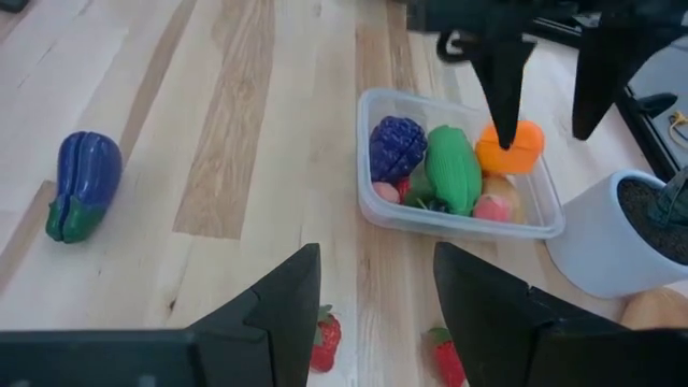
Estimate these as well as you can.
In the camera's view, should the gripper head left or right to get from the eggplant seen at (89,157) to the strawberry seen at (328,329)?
right
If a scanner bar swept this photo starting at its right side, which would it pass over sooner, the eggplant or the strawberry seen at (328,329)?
the strawberry
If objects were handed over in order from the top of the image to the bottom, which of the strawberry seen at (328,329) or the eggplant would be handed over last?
the strawberry
